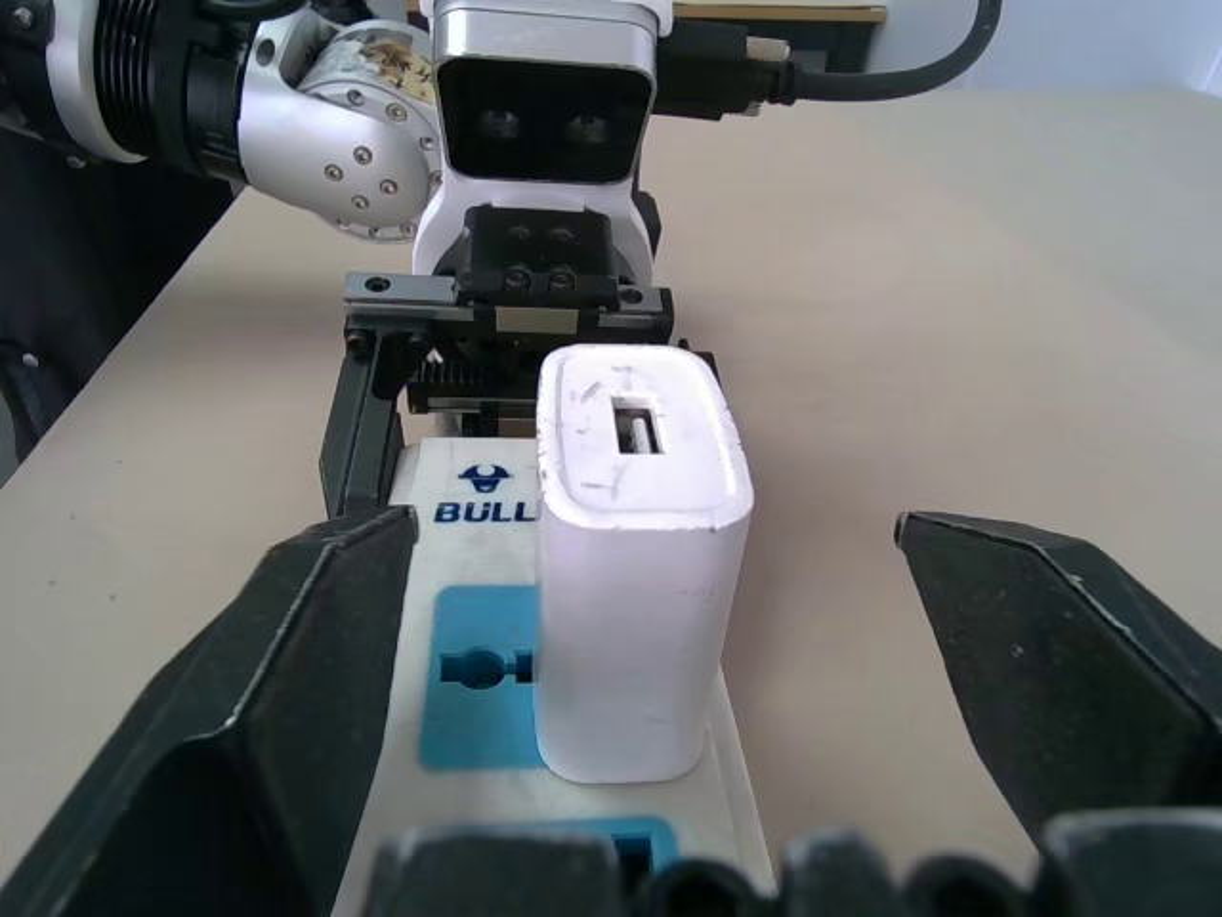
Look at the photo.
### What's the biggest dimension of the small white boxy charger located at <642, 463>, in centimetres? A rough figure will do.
6 centimetres

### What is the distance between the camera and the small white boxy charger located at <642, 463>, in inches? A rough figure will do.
4 inches

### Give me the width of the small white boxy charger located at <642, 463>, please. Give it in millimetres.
24 millimetres

